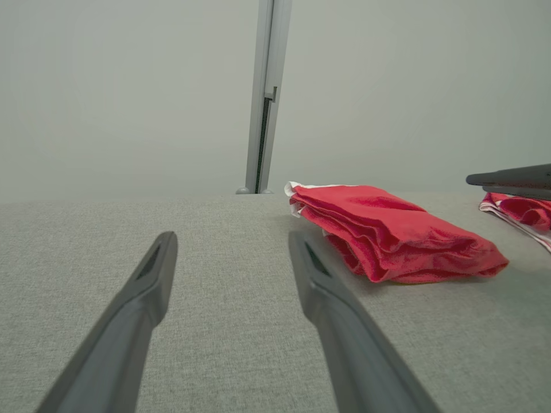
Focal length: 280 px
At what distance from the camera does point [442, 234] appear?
Somewhere near 278 millimetres.

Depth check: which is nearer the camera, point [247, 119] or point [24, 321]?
That's point [24, 321].

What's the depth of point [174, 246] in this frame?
Its depth is about 95 millimetres.

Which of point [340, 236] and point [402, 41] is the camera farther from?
Point [402, 41] is more distant.

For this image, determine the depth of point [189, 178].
Roughly 762 millimetres.

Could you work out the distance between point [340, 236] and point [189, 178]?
Approximately 577 millimetres.

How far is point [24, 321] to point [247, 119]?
Around 635 millimetres, point to point.

